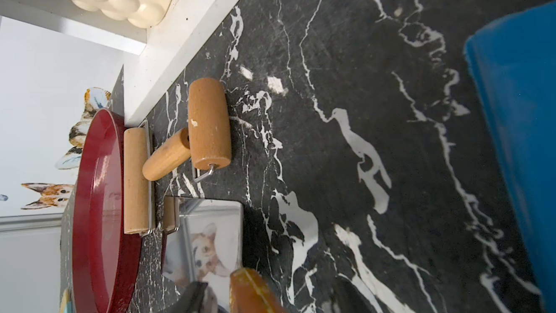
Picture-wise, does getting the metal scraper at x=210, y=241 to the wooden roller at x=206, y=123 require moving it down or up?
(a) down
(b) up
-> b
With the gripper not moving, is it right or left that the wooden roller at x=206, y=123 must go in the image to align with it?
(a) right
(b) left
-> a
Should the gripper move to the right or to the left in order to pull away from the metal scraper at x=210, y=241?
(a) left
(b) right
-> b
